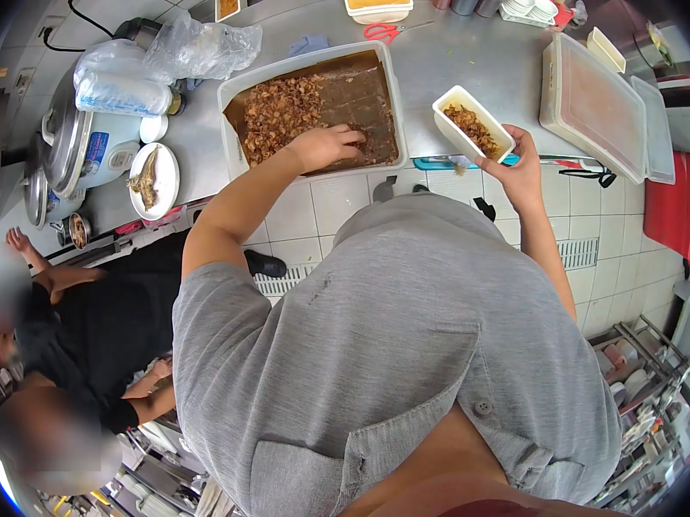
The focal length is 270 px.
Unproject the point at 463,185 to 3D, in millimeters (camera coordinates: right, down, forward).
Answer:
(597, -366, 1207)

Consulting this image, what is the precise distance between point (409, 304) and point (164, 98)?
0.713m

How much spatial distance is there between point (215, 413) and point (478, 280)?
0.743ft

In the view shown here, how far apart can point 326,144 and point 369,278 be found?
32.2cm

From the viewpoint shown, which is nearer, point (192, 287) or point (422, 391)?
point (422, 391)

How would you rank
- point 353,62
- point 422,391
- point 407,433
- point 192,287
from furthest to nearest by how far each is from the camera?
point 353,62
point 192,287
point 422,391
point 407,433

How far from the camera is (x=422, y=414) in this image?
123mm

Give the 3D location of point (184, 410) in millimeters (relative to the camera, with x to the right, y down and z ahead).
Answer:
(-121, 115, 149)

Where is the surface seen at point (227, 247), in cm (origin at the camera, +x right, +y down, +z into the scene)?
(-15.1, -1.5, 31.9)

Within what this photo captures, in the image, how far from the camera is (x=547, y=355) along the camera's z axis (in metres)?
0.151

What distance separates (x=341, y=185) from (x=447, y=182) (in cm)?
54.6

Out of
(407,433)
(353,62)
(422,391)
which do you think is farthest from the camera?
(353,62)

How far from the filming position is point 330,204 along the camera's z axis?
139.4 cm

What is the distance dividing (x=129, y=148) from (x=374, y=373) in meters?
0.859

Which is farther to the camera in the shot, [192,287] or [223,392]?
[192,287]

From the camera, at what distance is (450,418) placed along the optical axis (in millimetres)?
136

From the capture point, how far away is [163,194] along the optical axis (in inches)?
24.83

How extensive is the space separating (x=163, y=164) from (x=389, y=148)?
0.644 meters

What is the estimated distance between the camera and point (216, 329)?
7.68 inches

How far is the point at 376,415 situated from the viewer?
0.140 metres

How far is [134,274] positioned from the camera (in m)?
0.715

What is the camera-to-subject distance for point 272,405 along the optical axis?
0.153m

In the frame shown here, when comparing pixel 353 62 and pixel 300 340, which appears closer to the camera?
pixel 300 340
